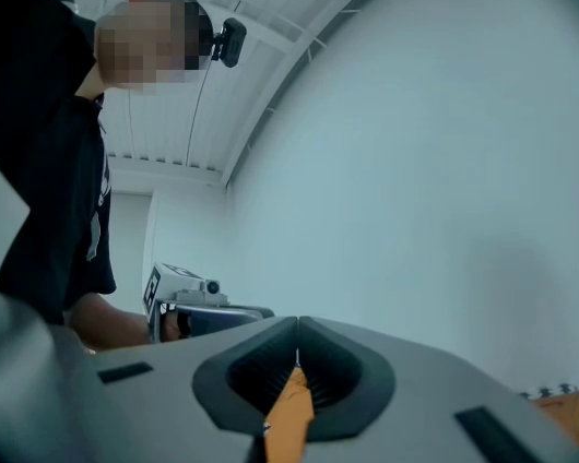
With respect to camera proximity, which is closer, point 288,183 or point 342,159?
point 342,159

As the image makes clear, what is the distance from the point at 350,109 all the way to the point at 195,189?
2.138 meters

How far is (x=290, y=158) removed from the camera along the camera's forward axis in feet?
3.600

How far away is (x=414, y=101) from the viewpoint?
1.394ft

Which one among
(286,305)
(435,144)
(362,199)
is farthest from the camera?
(286,305)

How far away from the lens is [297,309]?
2.848ft

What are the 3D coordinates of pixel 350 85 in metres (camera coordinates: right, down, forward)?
(0.313, -0.781, 0.679)

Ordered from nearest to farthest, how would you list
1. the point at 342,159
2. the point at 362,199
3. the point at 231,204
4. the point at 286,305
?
1. the point at 362,199
2. the point at 342,159
3. the point at 286,305
4. the point at 231,204

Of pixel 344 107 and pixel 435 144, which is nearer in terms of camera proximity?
pixel 435 144

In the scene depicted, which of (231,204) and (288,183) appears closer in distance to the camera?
(288,183)

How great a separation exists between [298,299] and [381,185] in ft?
2.308

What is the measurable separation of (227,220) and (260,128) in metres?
1.233

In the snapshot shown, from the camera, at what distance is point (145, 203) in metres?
1.794

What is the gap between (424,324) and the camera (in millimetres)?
377

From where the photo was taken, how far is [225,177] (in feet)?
7.090

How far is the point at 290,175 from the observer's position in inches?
42.44

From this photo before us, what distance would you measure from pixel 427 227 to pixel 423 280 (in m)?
0.163

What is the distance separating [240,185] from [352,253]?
66.15 inches

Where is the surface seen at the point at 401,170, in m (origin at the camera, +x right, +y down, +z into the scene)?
(0.390, -0.215, 0.490)

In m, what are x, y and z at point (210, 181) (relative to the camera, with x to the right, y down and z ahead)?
(-1.124, -0.705, 2.178)

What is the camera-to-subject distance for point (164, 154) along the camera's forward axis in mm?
1749

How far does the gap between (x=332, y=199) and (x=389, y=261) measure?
1.259 feet

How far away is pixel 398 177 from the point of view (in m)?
0.501
